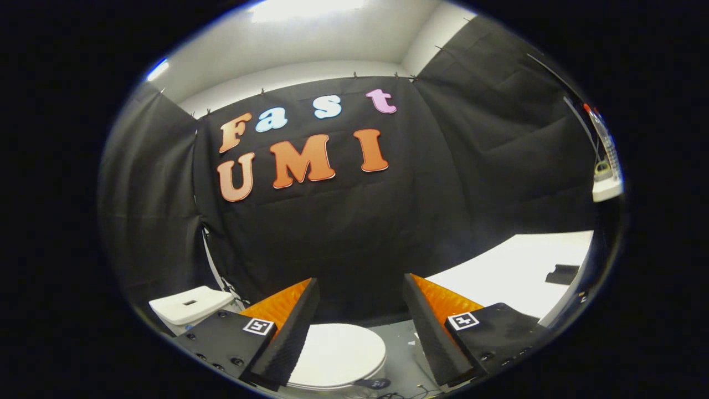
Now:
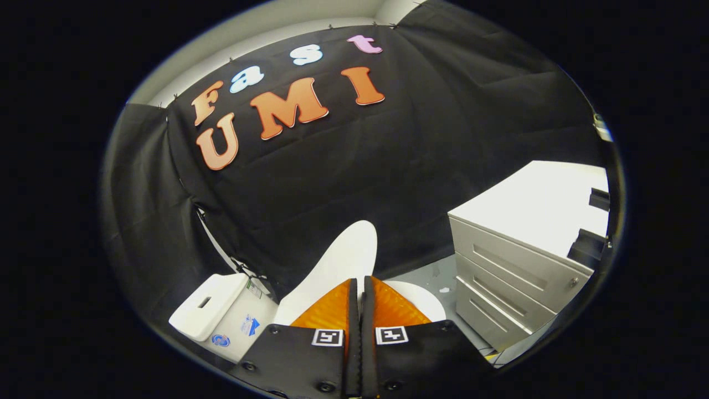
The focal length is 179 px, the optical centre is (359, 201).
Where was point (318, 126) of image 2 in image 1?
[324, 186]
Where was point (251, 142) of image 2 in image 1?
[263, 186]
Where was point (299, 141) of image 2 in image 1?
[305, 197]
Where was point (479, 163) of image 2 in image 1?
[471, 233]
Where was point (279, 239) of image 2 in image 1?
[269, 276]
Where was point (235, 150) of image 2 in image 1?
[249, 189]
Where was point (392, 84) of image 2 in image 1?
[398, 150]
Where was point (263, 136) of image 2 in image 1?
[275, 185]
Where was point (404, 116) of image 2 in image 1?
[404, 185]
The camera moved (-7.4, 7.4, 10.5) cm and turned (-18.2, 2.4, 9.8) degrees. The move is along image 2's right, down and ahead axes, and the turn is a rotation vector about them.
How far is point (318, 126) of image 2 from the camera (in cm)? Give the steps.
Match in image 1: (324, 186)
Lens distortion: too large to triangulate
Depth ~ 84.2 cm
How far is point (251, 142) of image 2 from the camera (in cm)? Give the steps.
Match in image 1: (263, 186)
Lens distortion: too large to triangulate
Depth ~ 80.9 cm
